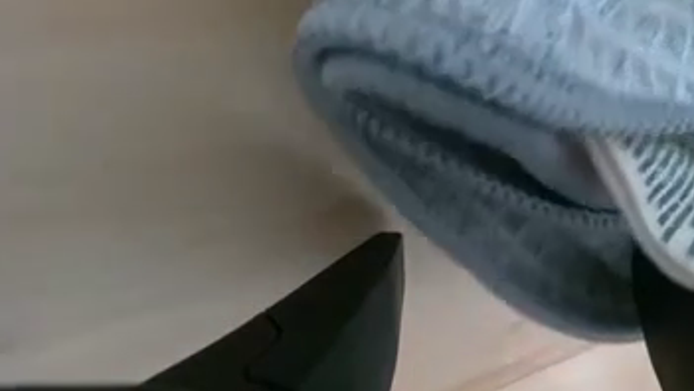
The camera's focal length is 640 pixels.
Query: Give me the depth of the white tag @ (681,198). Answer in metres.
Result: It's roughly 0.077m from the lens.
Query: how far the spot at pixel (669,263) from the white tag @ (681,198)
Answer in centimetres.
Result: Just about 0.9cm.
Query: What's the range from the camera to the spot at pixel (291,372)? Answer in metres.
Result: I'd estimate 0.065m.
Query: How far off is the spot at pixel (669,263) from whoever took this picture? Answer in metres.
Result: Its depth is about 0.074m.
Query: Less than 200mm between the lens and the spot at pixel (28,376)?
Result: Yes.
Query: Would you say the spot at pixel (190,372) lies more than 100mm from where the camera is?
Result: No.
